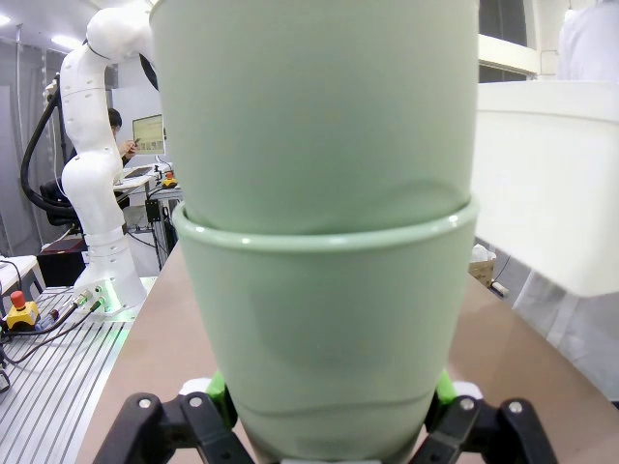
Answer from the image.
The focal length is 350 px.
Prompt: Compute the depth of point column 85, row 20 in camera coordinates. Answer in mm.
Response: 3059

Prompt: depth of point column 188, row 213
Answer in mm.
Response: 72

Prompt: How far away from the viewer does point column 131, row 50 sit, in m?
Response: 0.630

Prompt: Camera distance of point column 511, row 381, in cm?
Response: 35.0

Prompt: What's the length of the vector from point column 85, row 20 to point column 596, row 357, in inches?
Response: 202.6

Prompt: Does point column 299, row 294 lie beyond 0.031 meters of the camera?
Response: Yes

